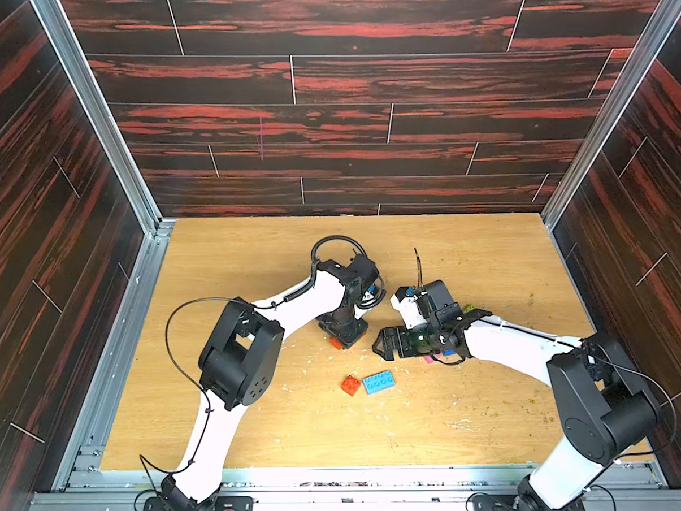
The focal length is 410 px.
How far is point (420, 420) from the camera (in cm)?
87.3
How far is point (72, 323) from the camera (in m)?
0.89
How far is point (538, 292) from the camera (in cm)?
107.4
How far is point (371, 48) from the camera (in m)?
0.85
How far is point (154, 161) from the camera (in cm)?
108.7
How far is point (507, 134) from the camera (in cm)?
102.7
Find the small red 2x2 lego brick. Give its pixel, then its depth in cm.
(350, 384), 90.1 cm
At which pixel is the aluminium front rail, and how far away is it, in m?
(303, 507), 0.770 m
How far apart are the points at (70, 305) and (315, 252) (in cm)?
54.0
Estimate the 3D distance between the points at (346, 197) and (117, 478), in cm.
85.5
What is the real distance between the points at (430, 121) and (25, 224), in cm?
86.3
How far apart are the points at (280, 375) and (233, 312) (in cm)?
40.4
